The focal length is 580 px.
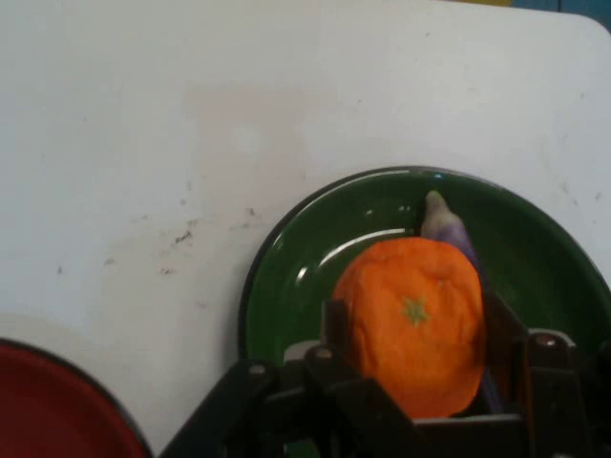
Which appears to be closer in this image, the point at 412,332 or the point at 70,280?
the point at 412,332

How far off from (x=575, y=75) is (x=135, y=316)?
0.39m

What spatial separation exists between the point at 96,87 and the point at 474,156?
285mm

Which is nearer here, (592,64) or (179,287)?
(179,287)

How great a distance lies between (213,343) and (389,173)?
0.511 ft

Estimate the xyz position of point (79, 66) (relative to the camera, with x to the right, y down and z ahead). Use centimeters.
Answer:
(-17.2, -12.3, 44.2)

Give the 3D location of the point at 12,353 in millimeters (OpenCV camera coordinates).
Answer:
(-153, 65, 304)

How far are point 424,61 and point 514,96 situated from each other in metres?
0.08

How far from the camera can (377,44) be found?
476 millimetres

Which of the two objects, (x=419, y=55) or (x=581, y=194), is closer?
(x=581, y=194)

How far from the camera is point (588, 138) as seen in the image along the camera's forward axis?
0.45 metres

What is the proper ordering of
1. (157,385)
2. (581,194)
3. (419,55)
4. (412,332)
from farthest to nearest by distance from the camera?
(419,55)
(581,194)
(157,385)
(412,332)

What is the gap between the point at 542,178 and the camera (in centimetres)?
42.5

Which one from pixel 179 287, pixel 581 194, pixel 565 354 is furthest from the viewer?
pixel 581 194

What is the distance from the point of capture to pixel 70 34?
0.46 m

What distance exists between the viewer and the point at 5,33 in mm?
453

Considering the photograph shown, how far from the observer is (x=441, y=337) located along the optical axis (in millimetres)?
164

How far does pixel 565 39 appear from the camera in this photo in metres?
0.49

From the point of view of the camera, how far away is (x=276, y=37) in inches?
18.57

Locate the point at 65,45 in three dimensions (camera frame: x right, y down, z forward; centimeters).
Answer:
(-18.7, -14.2, 45.2)

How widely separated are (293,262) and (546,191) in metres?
0.20

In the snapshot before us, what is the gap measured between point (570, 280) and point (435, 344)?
0.24 metres

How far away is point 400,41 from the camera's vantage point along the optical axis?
1.575 ft
